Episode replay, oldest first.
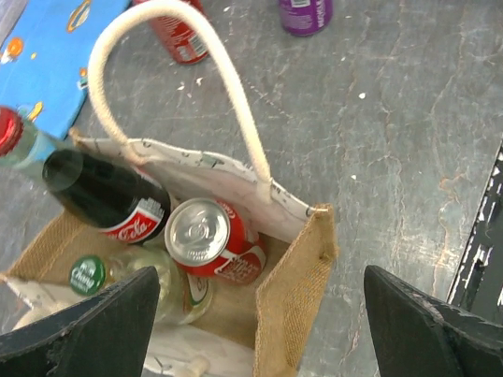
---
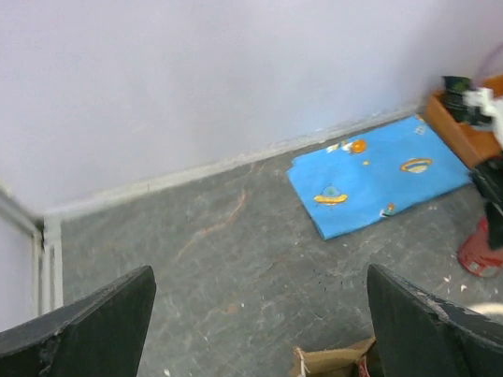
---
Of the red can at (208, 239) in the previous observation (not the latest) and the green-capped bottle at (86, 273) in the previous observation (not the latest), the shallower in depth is the green-capped bottle.
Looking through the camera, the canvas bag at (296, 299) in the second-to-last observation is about 319 mm away.
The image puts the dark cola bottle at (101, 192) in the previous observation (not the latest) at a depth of 241 mm.
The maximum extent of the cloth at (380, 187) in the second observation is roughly 285 mm.
